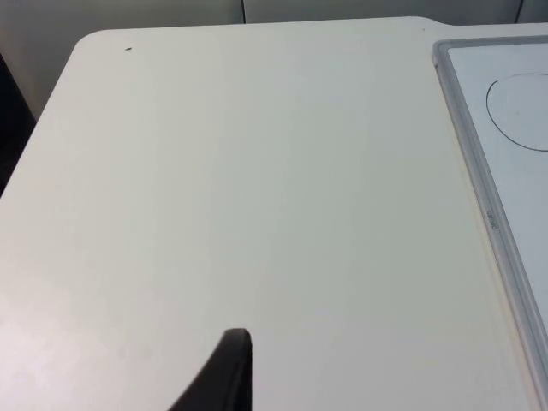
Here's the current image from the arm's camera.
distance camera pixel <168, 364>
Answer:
Approximately 16.6 inches.
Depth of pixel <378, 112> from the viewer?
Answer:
Close to 23.7 inches.
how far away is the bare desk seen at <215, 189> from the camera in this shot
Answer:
About 21.3 inches.
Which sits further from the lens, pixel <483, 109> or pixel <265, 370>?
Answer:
Pixel <483, 109>.
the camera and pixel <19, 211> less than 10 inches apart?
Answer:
no
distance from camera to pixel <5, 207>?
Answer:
About 21.4 inches.
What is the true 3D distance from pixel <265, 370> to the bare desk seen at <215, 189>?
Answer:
I get 8.0 inches.
